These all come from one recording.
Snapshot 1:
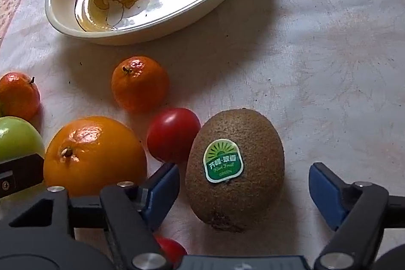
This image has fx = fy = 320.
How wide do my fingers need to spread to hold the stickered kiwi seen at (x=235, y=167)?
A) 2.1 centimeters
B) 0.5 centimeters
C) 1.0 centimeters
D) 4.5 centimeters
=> D
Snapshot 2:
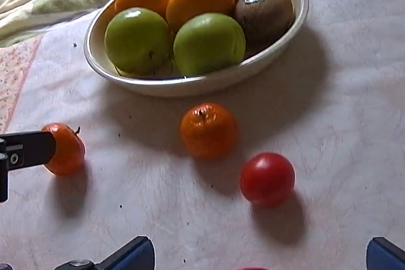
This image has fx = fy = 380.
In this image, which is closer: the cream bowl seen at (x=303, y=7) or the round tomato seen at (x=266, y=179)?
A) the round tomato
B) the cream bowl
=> A
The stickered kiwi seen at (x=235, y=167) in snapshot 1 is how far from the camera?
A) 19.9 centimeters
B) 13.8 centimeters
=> B
